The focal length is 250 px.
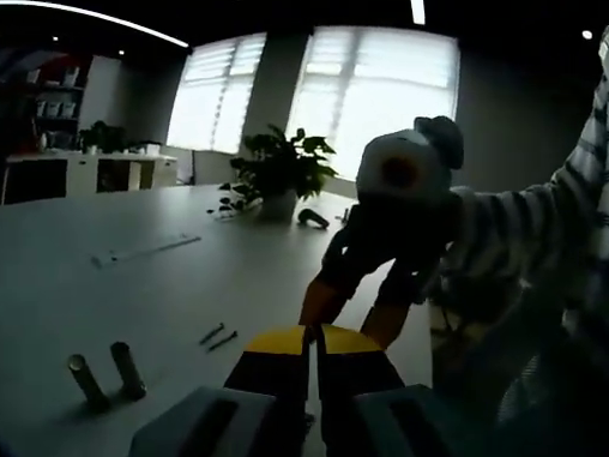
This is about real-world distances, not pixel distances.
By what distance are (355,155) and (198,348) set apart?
2495mm

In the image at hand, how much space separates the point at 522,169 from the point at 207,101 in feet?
13.619

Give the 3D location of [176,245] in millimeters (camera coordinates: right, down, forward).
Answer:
(-302, 43, 548)

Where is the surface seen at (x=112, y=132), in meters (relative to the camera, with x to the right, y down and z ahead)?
(-2.731, -1.301, 2.633)

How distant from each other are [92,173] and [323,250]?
2.721 meters

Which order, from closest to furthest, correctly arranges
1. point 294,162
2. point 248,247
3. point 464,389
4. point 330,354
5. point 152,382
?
point 330,354 → point 152,382 → point 464,389 → point 248,247 → point 294,162

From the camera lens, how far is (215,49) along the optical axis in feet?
10.350

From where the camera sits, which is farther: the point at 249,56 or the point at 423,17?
the point at 249,56

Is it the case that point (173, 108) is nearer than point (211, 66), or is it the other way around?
point (211, 66)

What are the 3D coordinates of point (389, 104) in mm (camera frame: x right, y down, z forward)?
(860, -1247, 2265)

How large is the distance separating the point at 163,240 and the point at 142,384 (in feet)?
1.401

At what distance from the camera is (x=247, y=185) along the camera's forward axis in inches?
35.10

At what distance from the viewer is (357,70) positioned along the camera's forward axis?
2325mm

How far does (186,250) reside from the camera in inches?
21.23

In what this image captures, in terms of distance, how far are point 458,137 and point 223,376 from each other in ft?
1.078

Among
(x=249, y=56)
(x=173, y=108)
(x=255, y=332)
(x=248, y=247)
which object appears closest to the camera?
(x=255, y=332)

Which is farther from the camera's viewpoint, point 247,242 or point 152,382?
point 247,242

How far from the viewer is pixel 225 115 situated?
3.192 metres

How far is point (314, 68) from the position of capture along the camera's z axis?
252.1 cm

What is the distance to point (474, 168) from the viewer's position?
200.2 centimetres

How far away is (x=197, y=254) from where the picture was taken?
52.8 centimetres

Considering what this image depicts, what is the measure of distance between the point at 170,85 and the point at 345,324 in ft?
15.981

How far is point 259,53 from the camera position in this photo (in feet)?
9.278
